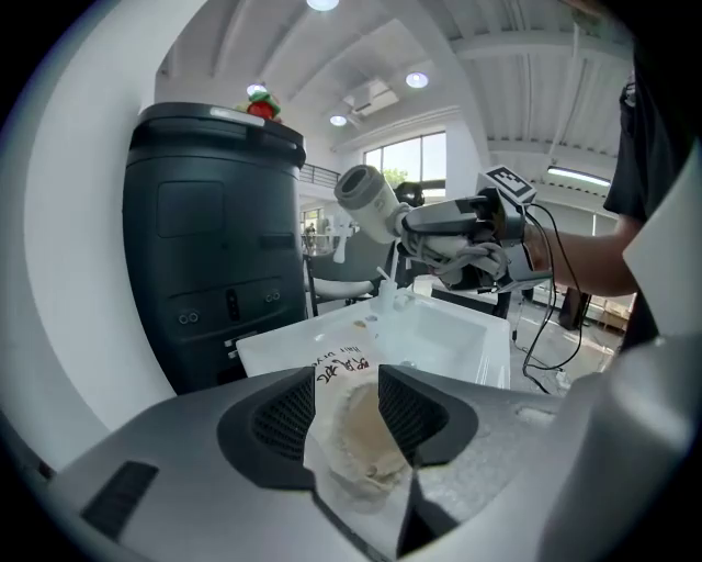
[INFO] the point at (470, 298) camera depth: 85 cm
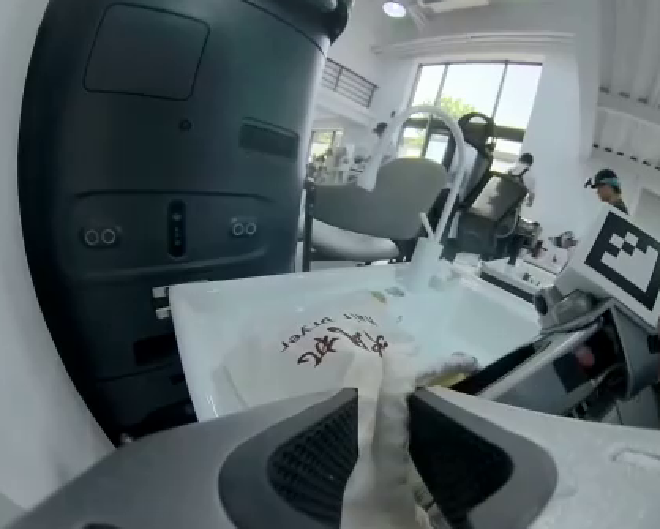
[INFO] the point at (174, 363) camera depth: 42 cm
